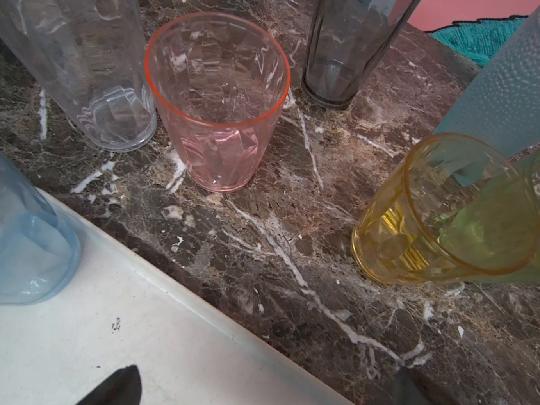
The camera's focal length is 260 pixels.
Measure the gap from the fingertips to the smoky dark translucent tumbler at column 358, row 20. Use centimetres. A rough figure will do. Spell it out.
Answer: Twenty-four centimetres.
